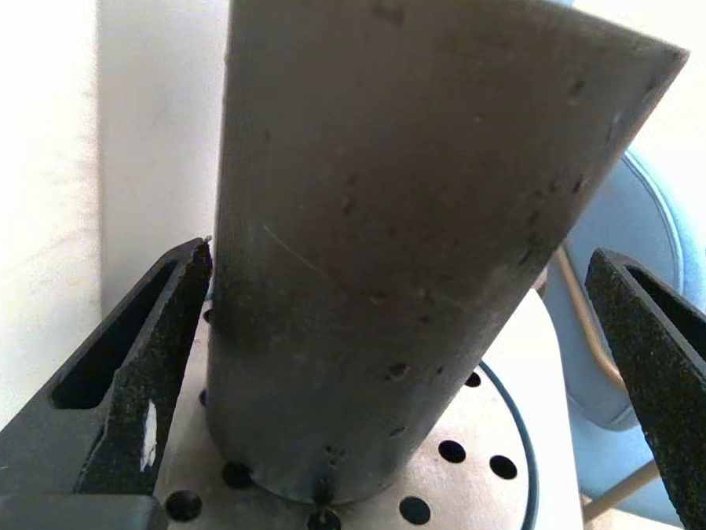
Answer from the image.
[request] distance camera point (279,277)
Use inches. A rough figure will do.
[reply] 3 inches
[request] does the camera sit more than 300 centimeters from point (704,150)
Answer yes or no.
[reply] no
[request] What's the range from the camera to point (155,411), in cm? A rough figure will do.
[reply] 9 centimeters
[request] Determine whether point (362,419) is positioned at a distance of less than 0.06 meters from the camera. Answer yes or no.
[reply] no
